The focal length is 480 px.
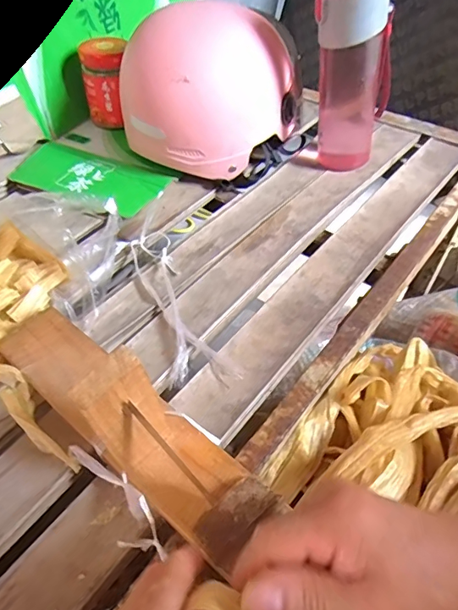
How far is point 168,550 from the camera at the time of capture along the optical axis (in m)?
0.327

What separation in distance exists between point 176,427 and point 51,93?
20.79 inches

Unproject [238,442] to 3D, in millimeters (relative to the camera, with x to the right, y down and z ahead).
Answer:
(10, 146, 506)

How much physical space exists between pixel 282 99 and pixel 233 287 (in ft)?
0.876

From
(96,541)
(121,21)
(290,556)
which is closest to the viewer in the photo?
(290,556)

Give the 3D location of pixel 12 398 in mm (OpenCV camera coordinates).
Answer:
(-178, 76, 392)

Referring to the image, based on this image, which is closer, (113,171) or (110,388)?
(110,388)

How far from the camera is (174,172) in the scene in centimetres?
61.1

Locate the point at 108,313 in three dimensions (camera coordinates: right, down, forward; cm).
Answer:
(-11.7, 0.8, 46.5)

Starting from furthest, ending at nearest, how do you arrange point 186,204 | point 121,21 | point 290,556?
point 121,21 > point 186,204 > point 290,556

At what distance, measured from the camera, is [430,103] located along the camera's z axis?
4.084 ft

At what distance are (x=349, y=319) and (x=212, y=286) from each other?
0.454ft

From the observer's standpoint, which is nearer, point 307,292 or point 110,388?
point 110,388

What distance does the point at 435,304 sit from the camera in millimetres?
619

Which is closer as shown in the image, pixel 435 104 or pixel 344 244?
pixel 344 244

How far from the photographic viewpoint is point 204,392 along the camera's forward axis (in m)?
0.404

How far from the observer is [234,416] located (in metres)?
0.387

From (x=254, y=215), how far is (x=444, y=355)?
0.279 metres

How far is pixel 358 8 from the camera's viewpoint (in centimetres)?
48.6

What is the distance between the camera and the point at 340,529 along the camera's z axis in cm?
21.2

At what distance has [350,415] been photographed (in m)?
0.411

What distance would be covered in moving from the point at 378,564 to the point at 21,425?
29.1cm

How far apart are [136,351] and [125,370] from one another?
161 millimetres
